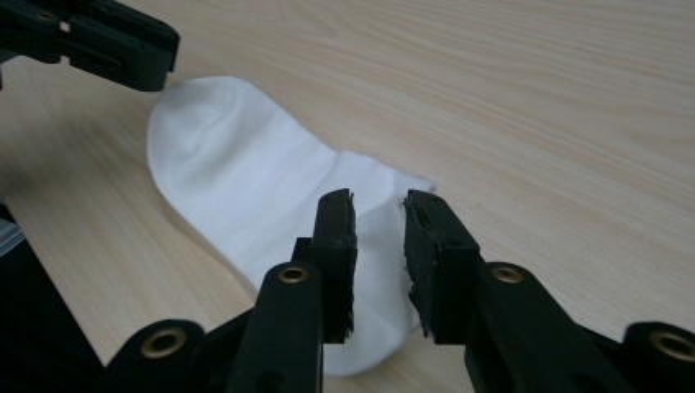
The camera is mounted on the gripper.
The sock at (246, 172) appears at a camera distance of 0.193m.
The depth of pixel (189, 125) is 0.196m.
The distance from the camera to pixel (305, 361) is 0.050m.
